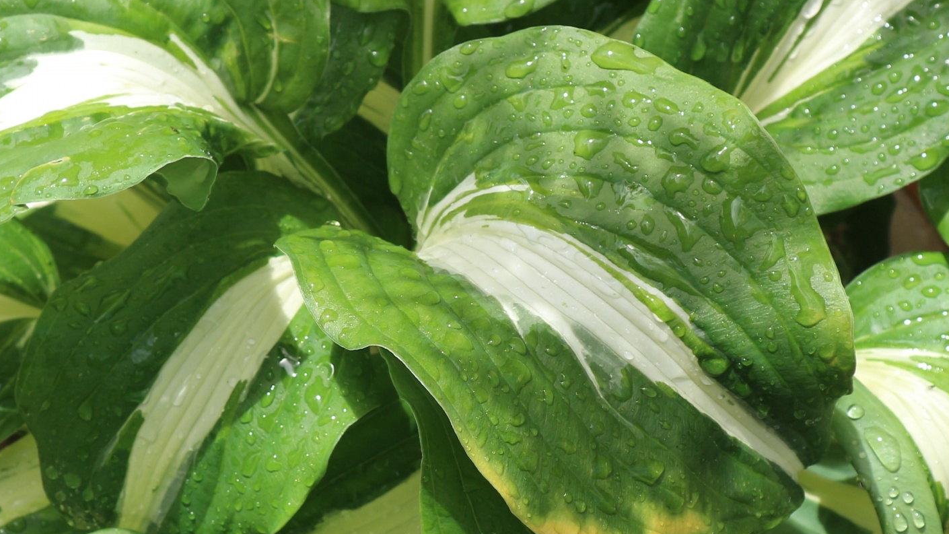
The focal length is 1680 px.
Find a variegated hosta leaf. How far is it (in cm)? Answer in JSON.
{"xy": [601, 295], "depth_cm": 41.5}
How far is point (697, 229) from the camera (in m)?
0.413
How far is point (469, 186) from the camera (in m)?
0.441
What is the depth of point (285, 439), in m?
0.450
